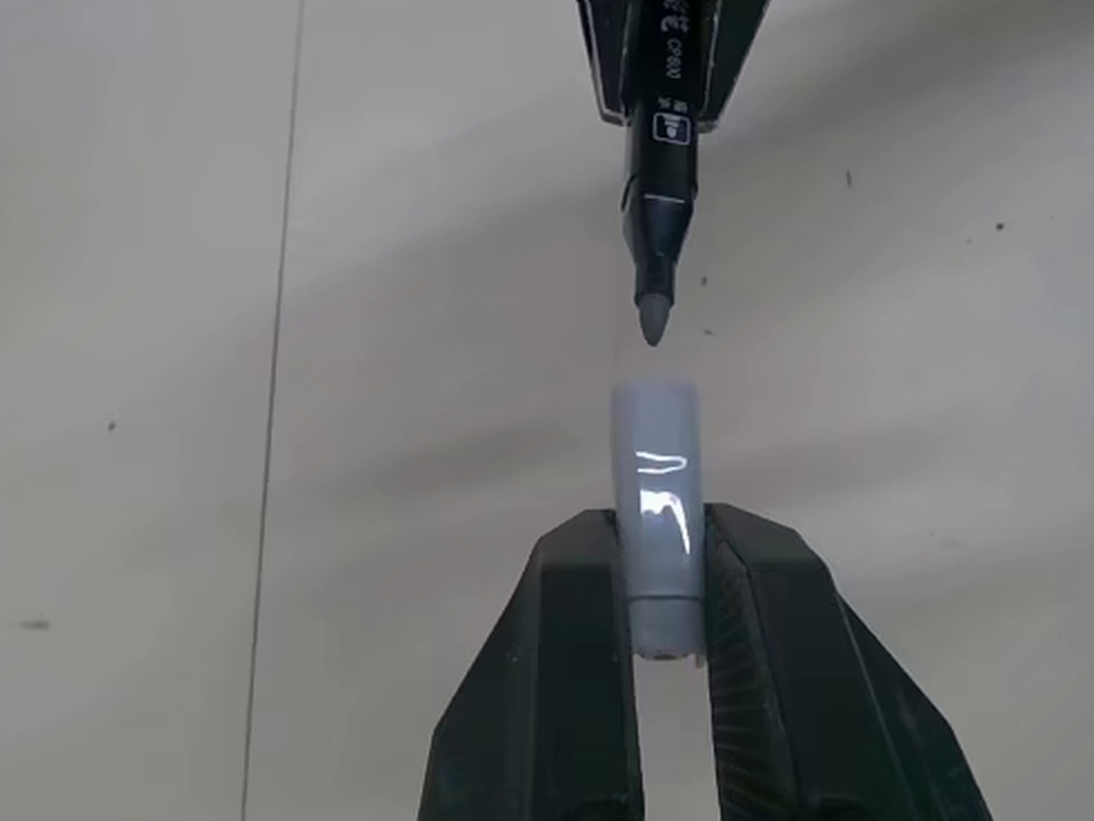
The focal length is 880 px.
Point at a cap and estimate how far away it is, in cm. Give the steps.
Location: (657, 515)
Edge pixels: (652, 378), (666, 656)
Span in pixels = sqrt((666 - 652)**2 + (656 - 378)**2) = 278 px
Real span ~ 3.1 cm
Depth = focal length * real span / span in pixels = 880 * 3.1 / 278 = 9.8 cm
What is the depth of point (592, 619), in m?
0.07
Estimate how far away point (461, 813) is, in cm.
6.1
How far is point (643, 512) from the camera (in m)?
0.10
